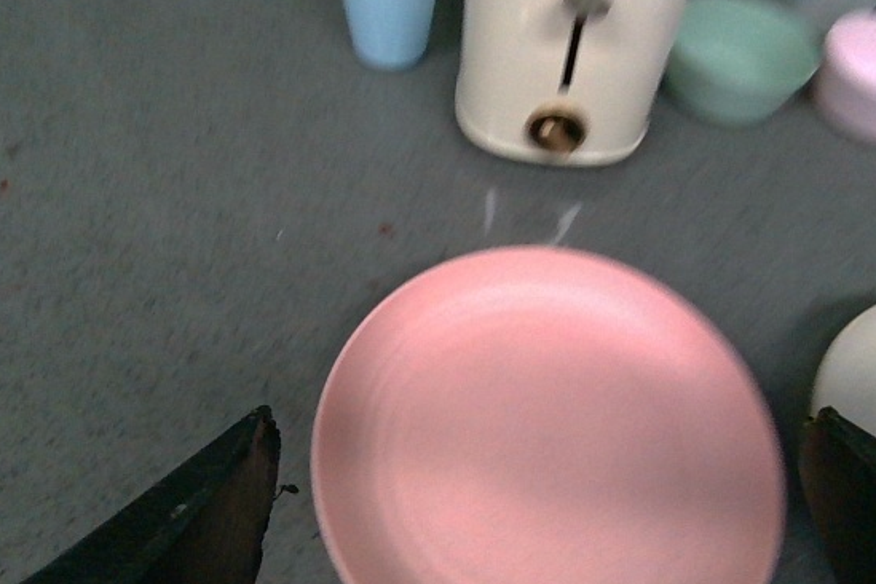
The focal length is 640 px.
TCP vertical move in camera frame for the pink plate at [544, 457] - down
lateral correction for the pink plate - right
